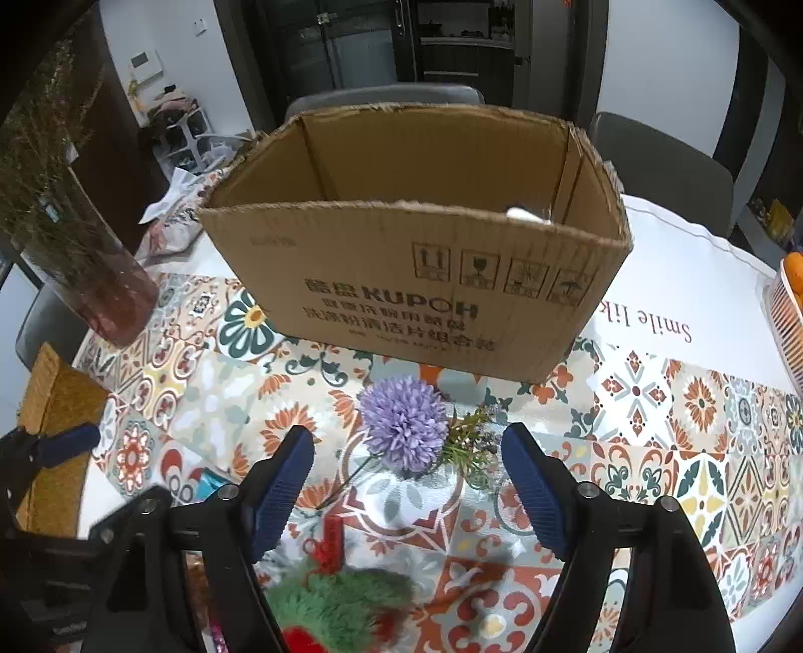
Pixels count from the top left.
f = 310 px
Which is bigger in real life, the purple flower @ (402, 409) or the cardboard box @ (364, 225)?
The cardboard box

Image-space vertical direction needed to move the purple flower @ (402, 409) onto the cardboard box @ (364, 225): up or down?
Up

